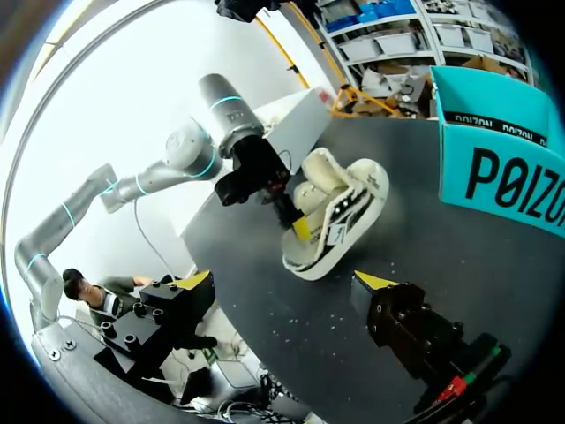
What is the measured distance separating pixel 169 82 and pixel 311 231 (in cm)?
169.1

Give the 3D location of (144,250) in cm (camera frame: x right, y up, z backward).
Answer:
(-124.0, -35.9, -129.8)

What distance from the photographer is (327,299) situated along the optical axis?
0.888 ft

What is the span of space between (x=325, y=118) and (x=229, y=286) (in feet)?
1.98

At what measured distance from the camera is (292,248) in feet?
0.97

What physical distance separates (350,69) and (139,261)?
10.411ft

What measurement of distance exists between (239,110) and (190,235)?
0.59m

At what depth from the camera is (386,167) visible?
0.36 m

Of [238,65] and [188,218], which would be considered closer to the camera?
[188,218]

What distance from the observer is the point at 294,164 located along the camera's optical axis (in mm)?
523

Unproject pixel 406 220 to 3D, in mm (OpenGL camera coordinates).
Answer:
(208, -17, -267)

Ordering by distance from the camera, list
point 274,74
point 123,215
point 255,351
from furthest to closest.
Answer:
point 274,74 → point 123,215 → point 255,351

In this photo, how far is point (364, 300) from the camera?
0.08 meters

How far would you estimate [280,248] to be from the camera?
1.291ft

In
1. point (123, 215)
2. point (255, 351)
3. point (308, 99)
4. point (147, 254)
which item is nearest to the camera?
point (255, 351)

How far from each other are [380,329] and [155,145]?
1.66 metres

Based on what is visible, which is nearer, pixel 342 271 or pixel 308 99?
pixel 342 271

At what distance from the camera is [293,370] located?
215mm

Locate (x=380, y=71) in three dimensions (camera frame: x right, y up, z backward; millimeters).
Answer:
(1169, 1674, -1571)

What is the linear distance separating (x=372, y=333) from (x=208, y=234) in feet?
2.06

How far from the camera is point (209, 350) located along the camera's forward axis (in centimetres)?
110.8

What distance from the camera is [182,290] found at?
0.07m

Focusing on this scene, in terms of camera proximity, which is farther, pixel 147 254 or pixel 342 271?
pixel 147 254
